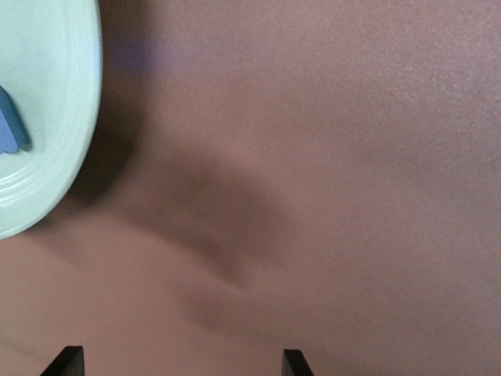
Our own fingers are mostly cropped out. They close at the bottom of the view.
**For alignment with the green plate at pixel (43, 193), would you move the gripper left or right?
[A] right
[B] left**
[B] left

